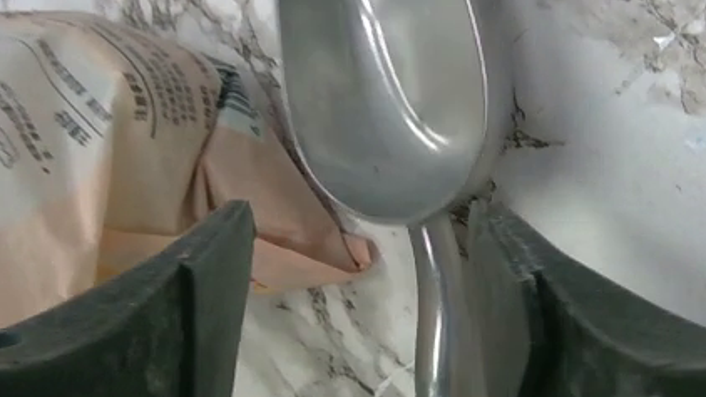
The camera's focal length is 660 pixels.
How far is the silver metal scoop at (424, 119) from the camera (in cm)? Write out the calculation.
Actual size ≈ 6.7 cm
Edge pixels: (293, 131), (510, 112)
Apparent size = √((510 − 293)² + (131 − 112)²) = 218 px
Depth = focal length × actual size / apparent size = 660 × 6.7 / 218 = 20.3 cm
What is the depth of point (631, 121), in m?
0.20
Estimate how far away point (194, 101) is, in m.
0.23
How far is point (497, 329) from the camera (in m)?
0.12
